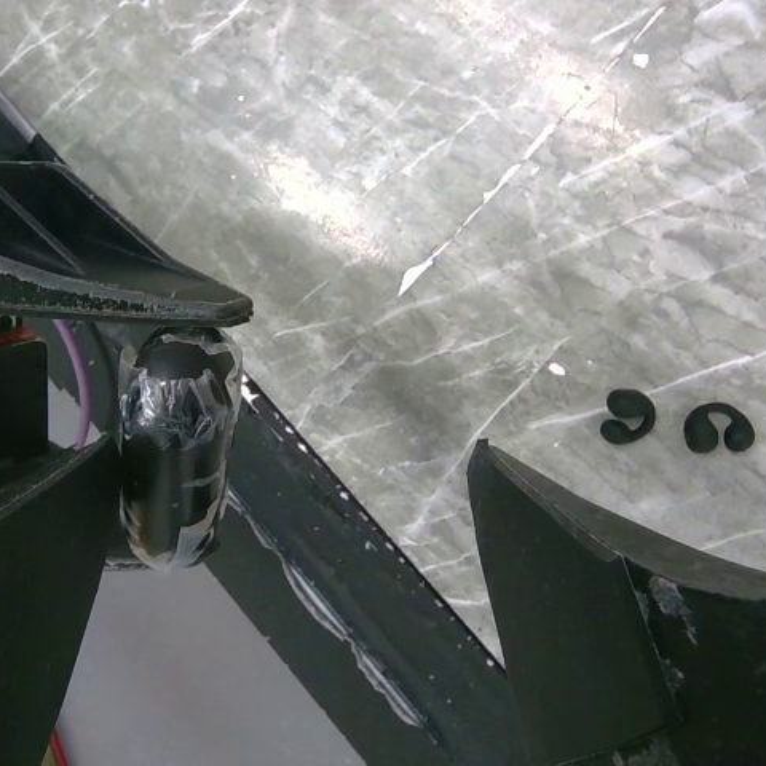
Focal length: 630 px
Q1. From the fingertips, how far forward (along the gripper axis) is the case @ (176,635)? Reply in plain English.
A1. The approach-axis offset between the TCP and the case @ (176,635) is 2.5in.

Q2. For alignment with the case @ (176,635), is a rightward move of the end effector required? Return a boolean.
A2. false

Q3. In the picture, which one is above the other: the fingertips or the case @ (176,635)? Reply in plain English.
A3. In the picture, the fingertips are above the case @ (176,635).

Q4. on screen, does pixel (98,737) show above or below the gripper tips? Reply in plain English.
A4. Pixel (98,737) appears below the gripper tips in the photo.

